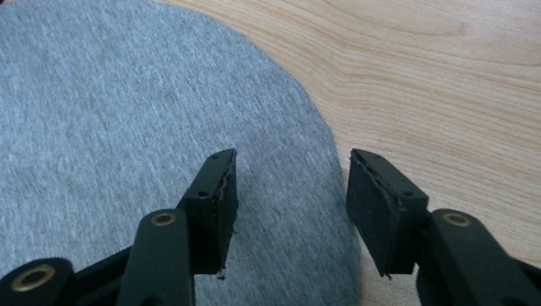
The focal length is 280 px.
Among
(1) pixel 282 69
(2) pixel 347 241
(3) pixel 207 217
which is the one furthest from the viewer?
(1) pixel 282 69

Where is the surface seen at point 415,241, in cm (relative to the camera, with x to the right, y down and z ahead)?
(3.6, 2.2, 6.7)

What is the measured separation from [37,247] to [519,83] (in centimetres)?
22.4

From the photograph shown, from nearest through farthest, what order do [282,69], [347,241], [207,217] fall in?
[207,217]
[347,241]
[282,69]

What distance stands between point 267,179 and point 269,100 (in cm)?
3.6

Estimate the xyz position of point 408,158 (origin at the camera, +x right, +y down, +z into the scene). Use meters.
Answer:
(0.060, 0.003, 0.120)

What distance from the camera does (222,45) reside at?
0.132 metres

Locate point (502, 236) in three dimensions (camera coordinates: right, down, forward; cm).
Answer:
(9.3, 3.3, 11.0)

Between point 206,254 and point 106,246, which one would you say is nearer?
point 206,254

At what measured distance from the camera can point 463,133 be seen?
122 mm

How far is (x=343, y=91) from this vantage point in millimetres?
130

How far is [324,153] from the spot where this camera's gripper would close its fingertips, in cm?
1.7

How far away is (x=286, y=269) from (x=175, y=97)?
0.088 m

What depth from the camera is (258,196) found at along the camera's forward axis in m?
0.111

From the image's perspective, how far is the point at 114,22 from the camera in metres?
0.135

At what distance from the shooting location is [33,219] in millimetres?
118

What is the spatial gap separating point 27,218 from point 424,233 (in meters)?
0.150

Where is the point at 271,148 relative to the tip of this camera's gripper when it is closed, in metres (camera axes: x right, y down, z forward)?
(-0.008, -0.008, 0.006)

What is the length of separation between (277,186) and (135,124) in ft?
0.232

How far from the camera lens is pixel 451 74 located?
130mm

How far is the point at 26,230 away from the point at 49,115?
2.04 inches

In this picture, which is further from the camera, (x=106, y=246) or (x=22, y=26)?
(x=22, y=26)

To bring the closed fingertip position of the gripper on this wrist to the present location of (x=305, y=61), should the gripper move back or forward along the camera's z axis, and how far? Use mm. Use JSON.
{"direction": "forward", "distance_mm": 22}

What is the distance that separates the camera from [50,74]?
13.3 cm

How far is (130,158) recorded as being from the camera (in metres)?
0.123

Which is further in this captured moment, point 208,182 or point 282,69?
point 282,69

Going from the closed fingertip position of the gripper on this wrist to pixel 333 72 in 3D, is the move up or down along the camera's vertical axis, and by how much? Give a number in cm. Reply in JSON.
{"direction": "up", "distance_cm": 4.5}
